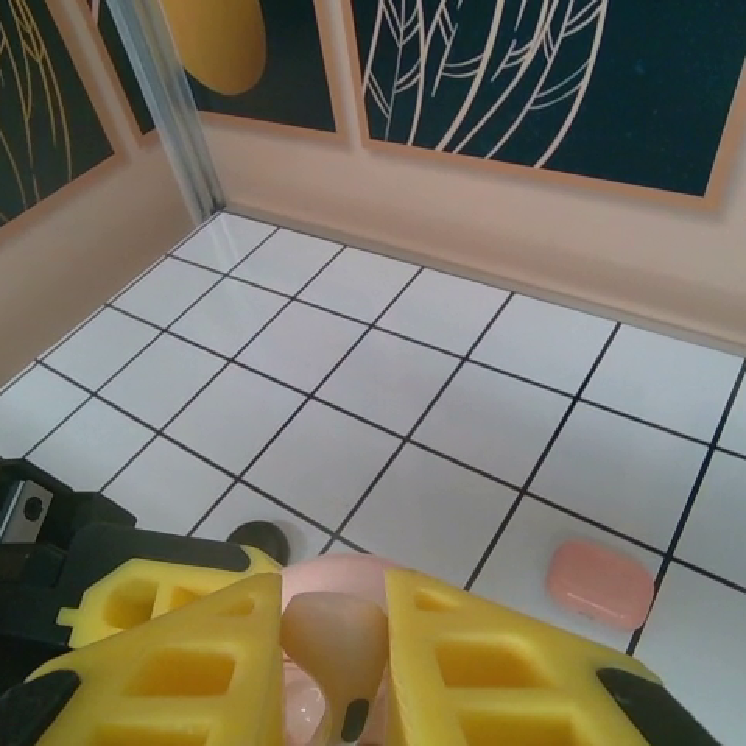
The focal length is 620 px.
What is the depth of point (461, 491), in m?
0.459
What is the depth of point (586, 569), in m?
0.384
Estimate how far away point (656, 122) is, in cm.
44.7
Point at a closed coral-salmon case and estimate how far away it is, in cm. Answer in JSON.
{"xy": [601, 584], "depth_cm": 37.5}
